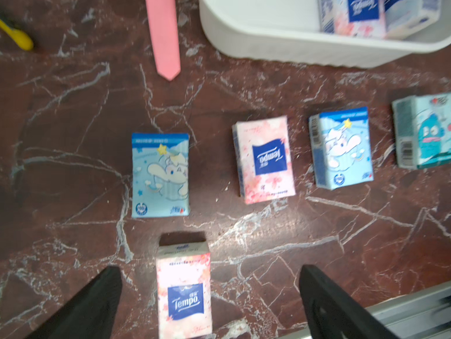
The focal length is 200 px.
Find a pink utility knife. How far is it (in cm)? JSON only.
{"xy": [164, 42], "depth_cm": 19.6}
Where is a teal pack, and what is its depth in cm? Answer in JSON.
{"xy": [160, 151], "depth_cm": 17.9}
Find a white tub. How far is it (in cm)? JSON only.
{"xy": [281, 10], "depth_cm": 21.3}
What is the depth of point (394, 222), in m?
0.240
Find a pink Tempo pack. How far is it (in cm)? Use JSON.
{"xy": [261, 146], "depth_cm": 18.8}
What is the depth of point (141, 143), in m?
0.178
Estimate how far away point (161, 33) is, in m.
0.195
